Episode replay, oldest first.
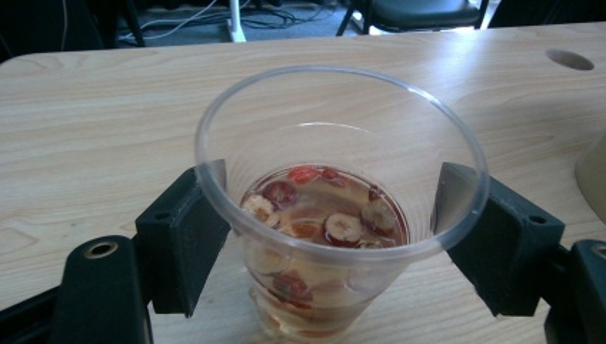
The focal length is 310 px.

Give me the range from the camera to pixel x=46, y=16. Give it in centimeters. 92.4 centimeters
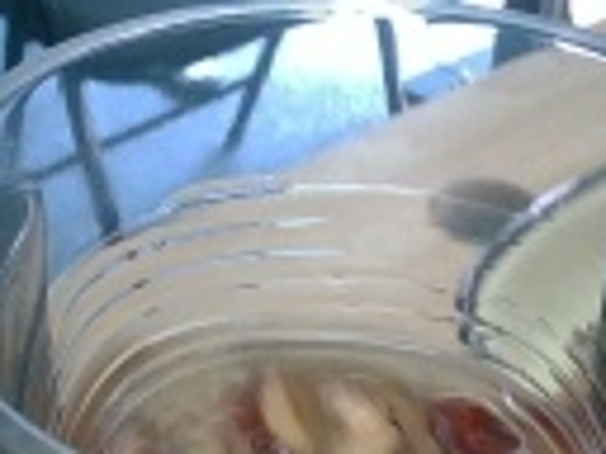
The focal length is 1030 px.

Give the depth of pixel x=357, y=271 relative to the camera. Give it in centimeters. 14.2 centimeters
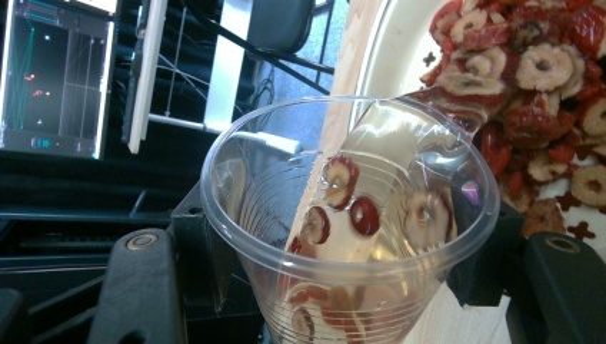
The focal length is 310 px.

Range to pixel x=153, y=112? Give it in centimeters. 171.4 centimeters
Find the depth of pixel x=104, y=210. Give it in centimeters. 169.0 centimeters
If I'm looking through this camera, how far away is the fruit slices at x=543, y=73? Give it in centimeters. 9.0 centimeters
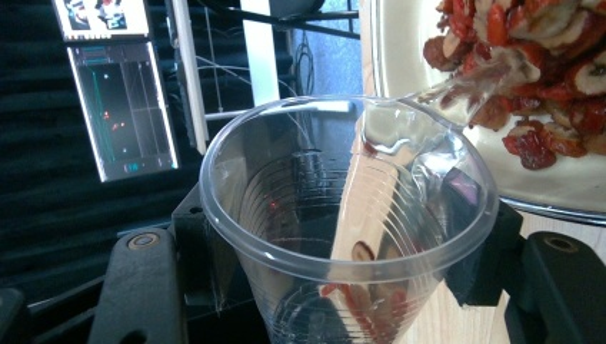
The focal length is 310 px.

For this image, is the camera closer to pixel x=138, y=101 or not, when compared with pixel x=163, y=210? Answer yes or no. yes
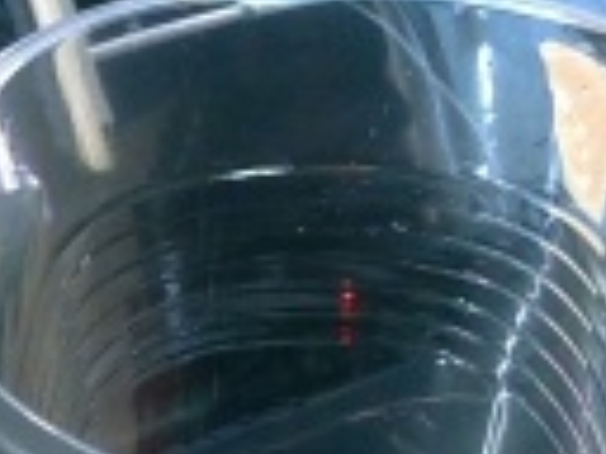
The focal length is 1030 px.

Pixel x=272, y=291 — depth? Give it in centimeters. 13.4 centimeters
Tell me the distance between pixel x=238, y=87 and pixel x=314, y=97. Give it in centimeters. 1.0 centimeters
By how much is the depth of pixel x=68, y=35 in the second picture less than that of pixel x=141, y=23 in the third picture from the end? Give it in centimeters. 33.1 centimeters
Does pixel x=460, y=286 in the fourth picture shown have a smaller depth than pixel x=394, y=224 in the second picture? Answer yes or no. yes
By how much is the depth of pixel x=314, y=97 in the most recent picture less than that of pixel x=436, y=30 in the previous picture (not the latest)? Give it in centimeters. 3.1 centimeters
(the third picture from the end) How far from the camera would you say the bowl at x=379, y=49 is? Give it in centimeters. 16.8 centimeters
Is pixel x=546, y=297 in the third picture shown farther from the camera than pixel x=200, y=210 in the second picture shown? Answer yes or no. no
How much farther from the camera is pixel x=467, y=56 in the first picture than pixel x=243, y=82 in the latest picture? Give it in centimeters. 20.6 centimeters
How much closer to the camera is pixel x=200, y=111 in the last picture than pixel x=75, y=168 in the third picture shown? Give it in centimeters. 146.2 centimeters
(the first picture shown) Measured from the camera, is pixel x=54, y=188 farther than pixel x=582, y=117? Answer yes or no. no
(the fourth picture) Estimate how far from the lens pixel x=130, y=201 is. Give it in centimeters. 182.3 centimeters
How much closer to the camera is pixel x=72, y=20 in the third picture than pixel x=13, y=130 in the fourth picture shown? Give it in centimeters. 21.1 centimeters
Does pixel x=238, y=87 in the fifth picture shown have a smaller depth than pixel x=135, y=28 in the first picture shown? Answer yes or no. yes
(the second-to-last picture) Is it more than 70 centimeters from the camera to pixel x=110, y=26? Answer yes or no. yes
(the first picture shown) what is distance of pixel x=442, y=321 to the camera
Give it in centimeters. 14.2 centimeters
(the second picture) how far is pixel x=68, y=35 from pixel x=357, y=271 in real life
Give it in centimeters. 90.3 centimeters
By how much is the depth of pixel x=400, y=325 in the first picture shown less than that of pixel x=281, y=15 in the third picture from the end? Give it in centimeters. 77.8 centimeters
